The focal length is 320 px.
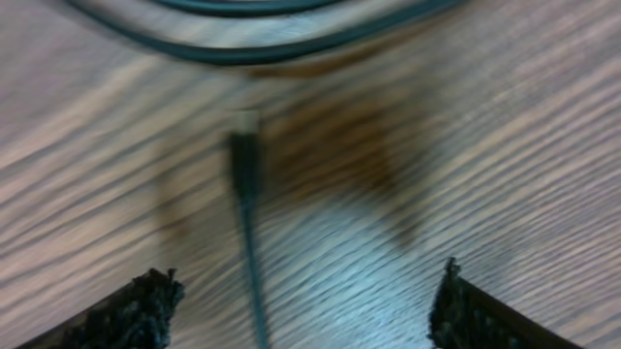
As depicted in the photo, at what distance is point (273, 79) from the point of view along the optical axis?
0.334ft

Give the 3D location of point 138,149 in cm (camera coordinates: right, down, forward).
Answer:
(-5.8, -0.8, 10.8)

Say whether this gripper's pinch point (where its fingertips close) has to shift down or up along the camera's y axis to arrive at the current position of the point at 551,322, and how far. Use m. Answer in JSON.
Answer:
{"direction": "down", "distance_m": 0.026}

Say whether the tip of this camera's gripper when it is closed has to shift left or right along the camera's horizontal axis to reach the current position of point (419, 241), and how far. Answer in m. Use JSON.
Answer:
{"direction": "right", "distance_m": 0.042}

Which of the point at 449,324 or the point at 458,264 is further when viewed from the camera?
the point at 458,264

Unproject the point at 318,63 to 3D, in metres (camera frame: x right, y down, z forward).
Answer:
(0.004, -0.035, 0.101)

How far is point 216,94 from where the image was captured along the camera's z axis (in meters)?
0.103

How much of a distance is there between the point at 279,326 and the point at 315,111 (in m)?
0.087

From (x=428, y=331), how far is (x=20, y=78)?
0.174m

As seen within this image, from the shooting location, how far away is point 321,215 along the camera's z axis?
0.377 feet

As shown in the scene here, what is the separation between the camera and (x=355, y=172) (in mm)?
110

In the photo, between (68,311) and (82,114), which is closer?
(82,114)

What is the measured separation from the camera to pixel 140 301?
0.075 meters

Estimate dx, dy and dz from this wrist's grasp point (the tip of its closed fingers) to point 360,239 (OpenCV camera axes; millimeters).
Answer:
(20, -10, 23)

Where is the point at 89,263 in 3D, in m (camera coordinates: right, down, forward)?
(-0.084, 0.035, 0.119)

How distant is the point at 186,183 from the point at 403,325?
10.2 cm

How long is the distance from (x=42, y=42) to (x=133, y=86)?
1.19 inches

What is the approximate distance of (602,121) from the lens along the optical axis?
0.106m

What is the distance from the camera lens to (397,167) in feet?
0.361

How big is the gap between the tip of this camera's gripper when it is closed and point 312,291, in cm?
3.1

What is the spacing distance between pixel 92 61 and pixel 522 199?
0.155m

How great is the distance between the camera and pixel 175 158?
0.357ft

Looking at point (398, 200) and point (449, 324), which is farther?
point (398, 200)

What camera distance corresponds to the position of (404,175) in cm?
11.1
